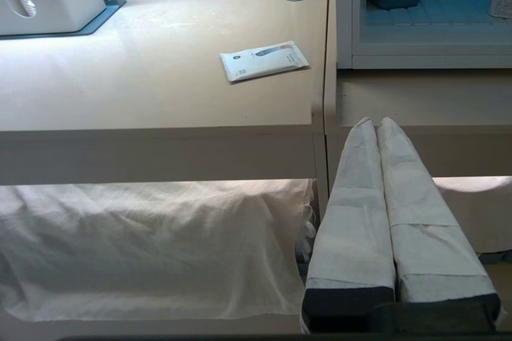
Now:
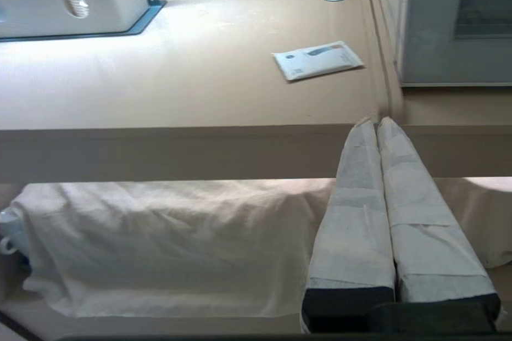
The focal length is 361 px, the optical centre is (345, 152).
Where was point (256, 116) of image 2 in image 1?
[191, 118]
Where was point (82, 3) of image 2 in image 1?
[30, 2]
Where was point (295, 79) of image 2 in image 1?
[237, 80]
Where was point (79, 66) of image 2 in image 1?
[22, 67]
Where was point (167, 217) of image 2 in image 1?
[126, 219]
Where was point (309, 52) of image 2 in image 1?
[256, 53]
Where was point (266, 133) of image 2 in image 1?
[199, 135]
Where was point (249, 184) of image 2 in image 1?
[209, 185]
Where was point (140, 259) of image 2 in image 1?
[100, 261]
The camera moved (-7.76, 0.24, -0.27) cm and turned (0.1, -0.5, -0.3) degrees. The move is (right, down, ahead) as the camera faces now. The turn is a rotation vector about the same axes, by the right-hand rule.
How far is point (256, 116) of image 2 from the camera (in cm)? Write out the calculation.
In image 1: (191, 118)
Lens distortion: small
Corrected for the turn = (191, 118) rotated by (-0.1, 0.5, 0.3) degrees = (195, 118)
Shift in x = 195 - 256 = -61 px
Pixels from centre = 195 - 345 = -150 px
Depth = (focal length * move right - pixels from centre * move ahead) / shift = (361 * (-7.76) - (-150) * (-0.27)) / (-61) = (-2801.36 - 40.5) / (-61) = -2841.86 / (-61) = 46.6 cm
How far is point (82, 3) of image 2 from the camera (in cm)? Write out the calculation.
In image 1: (30, 2)
Lens distortion: small
Corrected for the turn = (30, 2) rotated by (-0.1, 0.5, 0.3) degrees = (37, 2)
Shift in x = 37 - 82 = -45 px
Pixels from centre = 37 - 345 = -308 px
Depth = (focal length * move right - pixels from centre * move ahead) / shift = (361 * (-7.76) - (-308) * (-0.27)) / (-45) = (-2801.36 - 83.16) / (-45) = -2884.52 / (-45) = 64.1 cm
